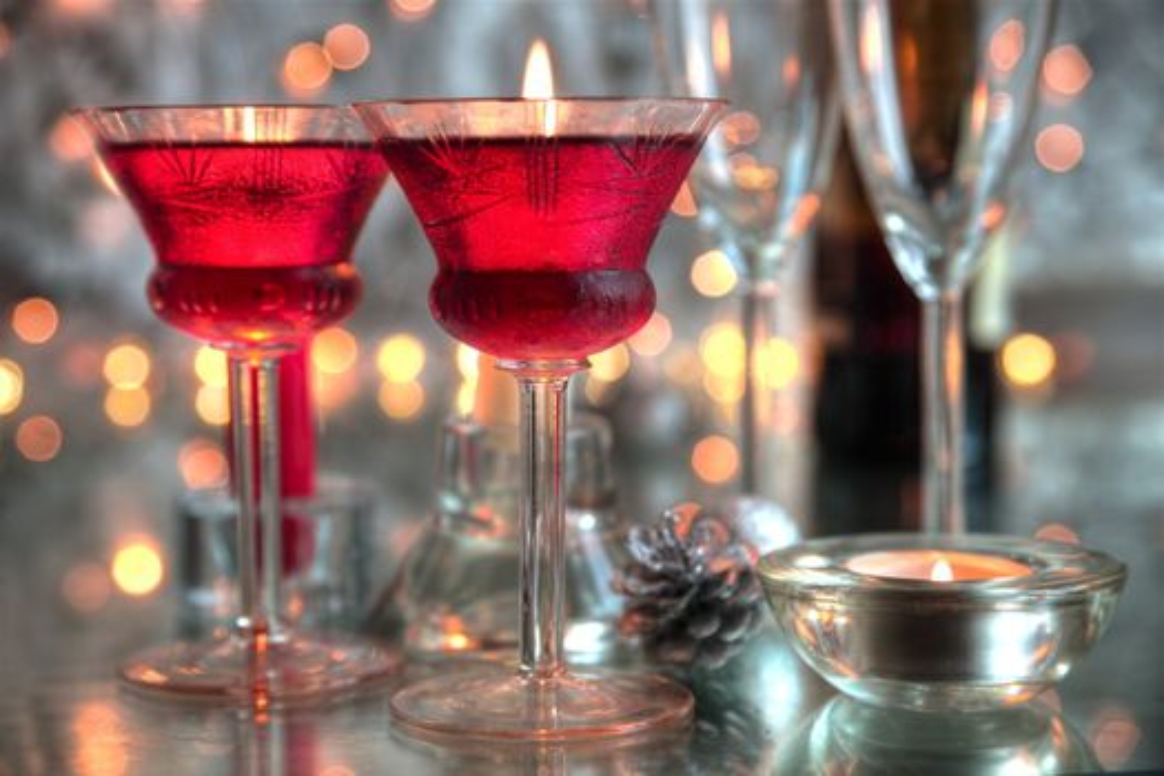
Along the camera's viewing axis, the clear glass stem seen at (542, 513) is 68.0 cm out.
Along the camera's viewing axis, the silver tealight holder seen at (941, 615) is 65.9 cm out.
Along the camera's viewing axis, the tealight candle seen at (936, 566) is 68.8 cm out.
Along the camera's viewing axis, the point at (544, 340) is 65.9 cm out.
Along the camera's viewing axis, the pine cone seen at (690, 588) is 72.8 cm out.
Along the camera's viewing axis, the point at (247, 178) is 69.6 cm out.
